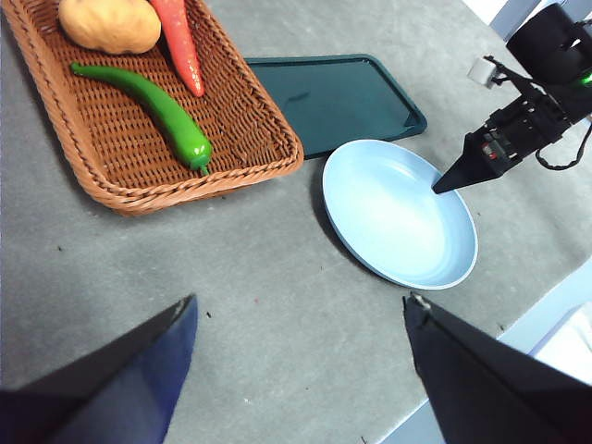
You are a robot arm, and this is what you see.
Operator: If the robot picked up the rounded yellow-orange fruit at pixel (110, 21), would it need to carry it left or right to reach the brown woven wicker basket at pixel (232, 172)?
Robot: Right
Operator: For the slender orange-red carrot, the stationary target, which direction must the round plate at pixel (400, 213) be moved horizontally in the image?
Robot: Left
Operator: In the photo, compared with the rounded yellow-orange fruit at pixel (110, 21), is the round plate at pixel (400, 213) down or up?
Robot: Down
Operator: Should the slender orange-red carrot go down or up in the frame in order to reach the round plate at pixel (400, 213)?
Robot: Down
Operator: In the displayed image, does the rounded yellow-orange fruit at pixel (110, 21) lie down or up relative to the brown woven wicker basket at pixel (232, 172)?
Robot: Up
